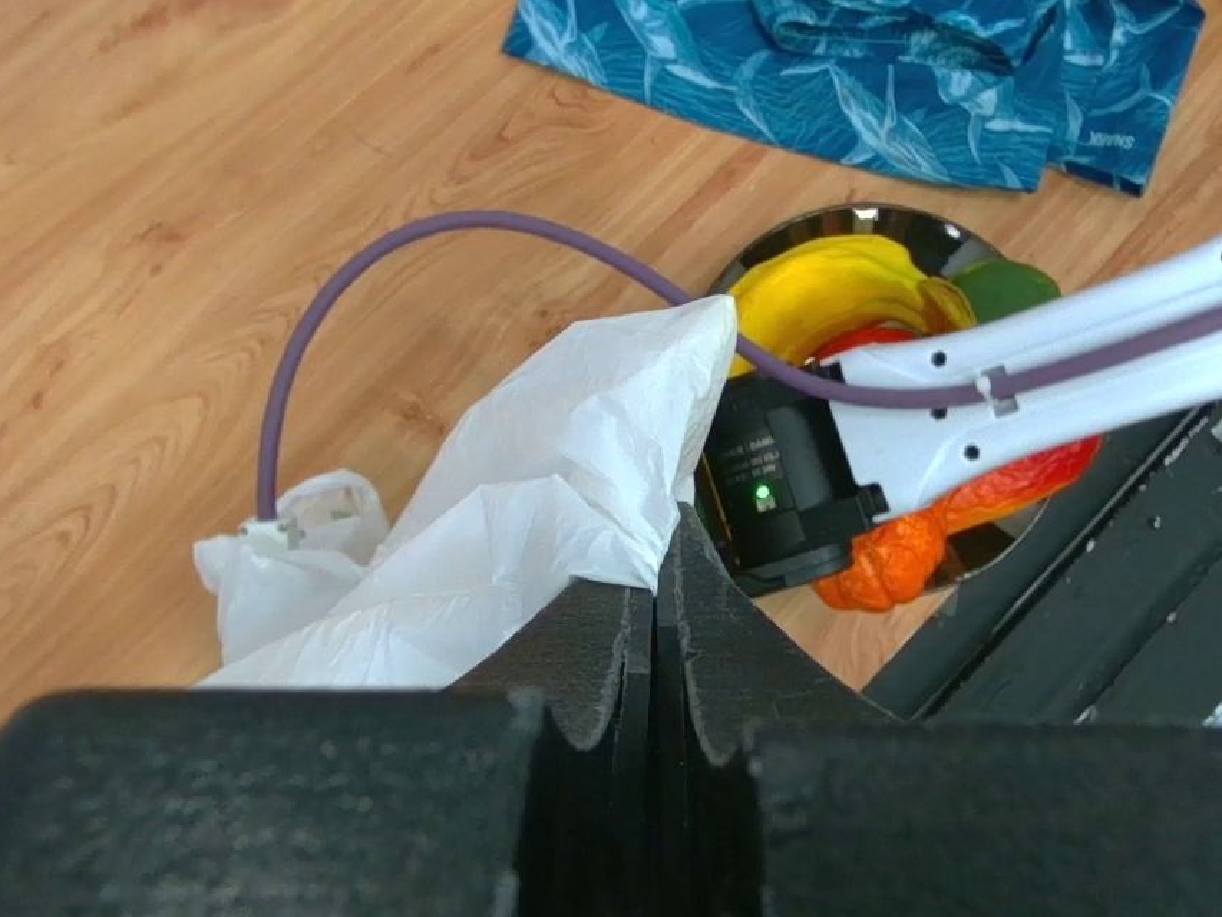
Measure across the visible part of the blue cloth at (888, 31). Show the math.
Actual span ≈ 41.6 cm
Edge pixels: (514, 21), (1195, 40)
Apparent span = √((1195 − 514)² + (40 − 21)²) = 681 px
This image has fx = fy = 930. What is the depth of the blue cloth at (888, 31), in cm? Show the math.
Distance from the camera = focal length × actual span ÷ apparent span = 930 × 41.6 ÷ 681 = 56.8 cm
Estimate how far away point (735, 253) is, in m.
0.55
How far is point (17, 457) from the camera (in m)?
0.51
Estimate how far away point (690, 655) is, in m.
0.09
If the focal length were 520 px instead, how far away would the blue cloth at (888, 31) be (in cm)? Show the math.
Distance from the camera = focal length × actual span ÷ apparent span = 520 × 41.6 ÷ 681 = 31.8 cm
